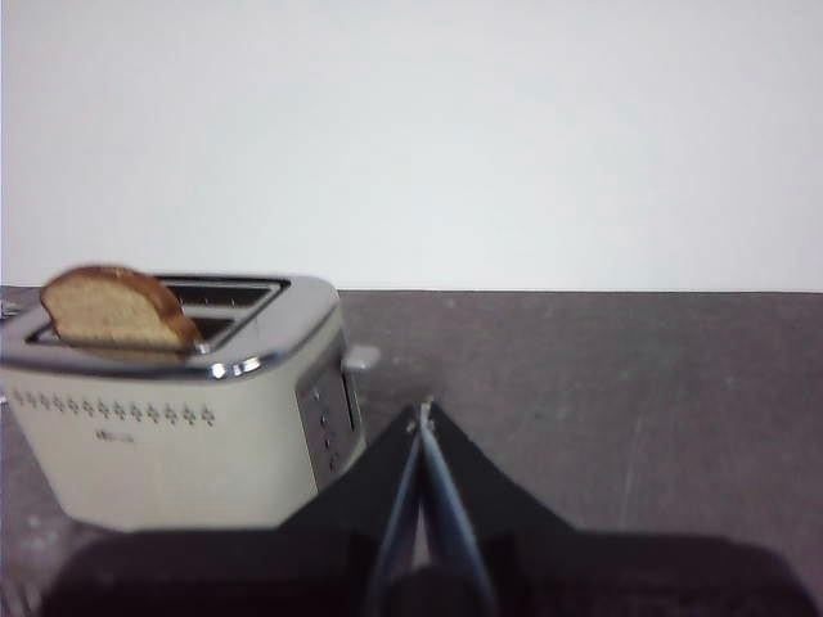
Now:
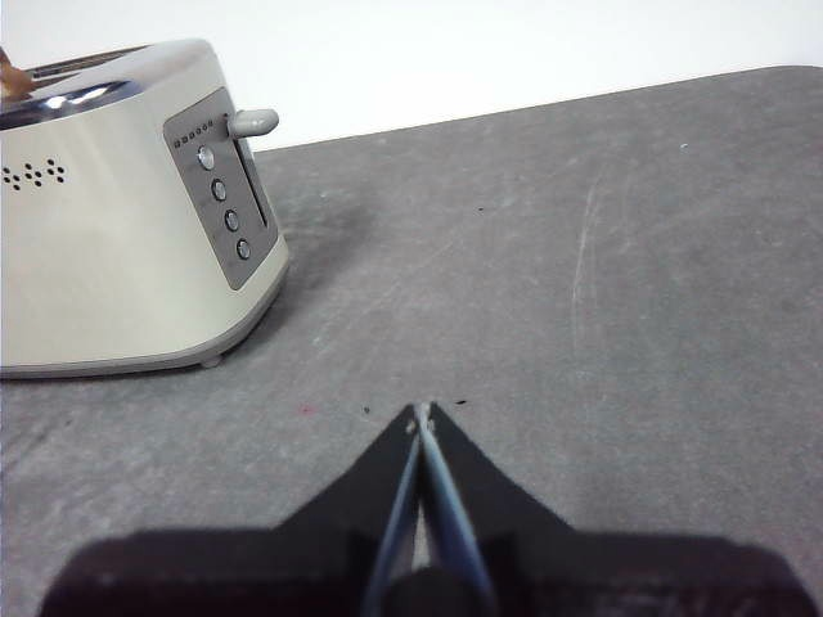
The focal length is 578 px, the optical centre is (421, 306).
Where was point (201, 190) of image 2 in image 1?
[312, 423]
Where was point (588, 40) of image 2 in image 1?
[649, 245]
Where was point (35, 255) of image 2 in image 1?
[174, 466]
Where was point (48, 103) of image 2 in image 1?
[212, 371]
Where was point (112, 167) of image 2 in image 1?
[253, 419]
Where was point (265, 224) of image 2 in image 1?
[353, 429]
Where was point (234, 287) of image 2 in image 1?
hidden
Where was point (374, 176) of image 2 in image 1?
[442, 349]
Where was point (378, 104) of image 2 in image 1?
[452, 268]
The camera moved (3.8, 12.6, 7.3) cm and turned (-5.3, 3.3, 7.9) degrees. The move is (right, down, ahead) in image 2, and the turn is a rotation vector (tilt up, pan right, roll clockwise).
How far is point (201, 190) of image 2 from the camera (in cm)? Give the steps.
Same point in image 1: (312, 423)
Lens distortion: small
With the camera's turn undone = (312, 423) rotated by (5.3, -3.3, -7.9) degrees = (293, 385)
Disparity in y = 385 - 190 = 195 px
Pixels from centre = 385 - 306 = 79 px
Depth = (focal length * move down - pixels from centre * move ahead) / disparity = (578 * 12.6 - 79 * 7.3) / 195 = (7282.8 - 576.7) / 195 = 6706.1 / 195 = 34.4 cm
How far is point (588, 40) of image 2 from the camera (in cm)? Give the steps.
Same point in image 1: (649, 245)
Lens distortion: small
With the camera's turn undone = (649, 245) rotated by (5.3, -3.3, -7.9) degrees = (601, 164)
Disparity in y = 164 - 40 = 124 px
Pixels from centre = 164 - 306 = -142 px
Depth = (focal length * move down - pixels from centre * move ahead) / disparity = (578 * 12.6 - (-142) * 7.3) / 124 = (7282.8 - (-1036.6)) / 124 = 8319.4 / 124 = 67.1 cm
